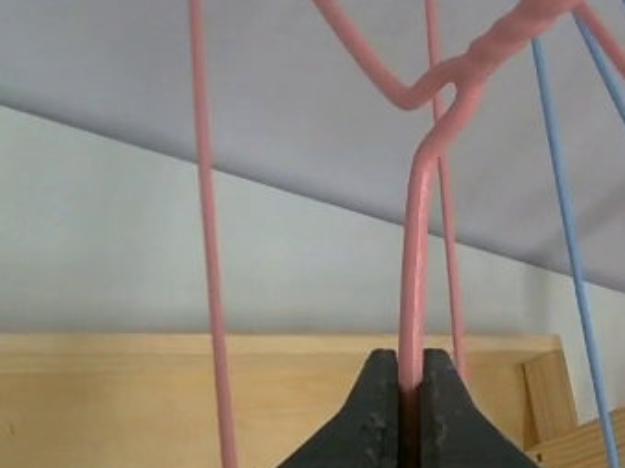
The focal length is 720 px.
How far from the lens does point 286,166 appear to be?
66.4 centimetres

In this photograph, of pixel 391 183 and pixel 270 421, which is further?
pixel 391 183

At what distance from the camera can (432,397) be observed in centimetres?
11.1

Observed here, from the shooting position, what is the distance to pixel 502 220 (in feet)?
2.259

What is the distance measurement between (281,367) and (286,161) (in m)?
0.186

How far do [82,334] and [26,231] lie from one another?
12.1cm

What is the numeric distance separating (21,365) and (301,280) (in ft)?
0.769

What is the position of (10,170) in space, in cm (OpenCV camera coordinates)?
(-23.8, -4.9, 61.3)

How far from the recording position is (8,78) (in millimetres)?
613

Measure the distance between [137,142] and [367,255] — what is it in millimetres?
228

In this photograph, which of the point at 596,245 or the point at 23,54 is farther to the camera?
the point at 596,245

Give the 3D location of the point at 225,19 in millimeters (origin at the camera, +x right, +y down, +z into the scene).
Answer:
(-59, -147, 521)

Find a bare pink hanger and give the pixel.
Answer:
[410,238]

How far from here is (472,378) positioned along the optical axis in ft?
2.152

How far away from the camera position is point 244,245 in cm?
64.8

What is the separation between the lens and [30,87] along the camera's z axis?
62.0cm

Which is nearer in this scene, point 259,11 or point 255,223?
point 259,11

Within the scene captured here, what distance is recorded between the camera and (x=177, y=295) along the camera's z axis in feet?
1.996
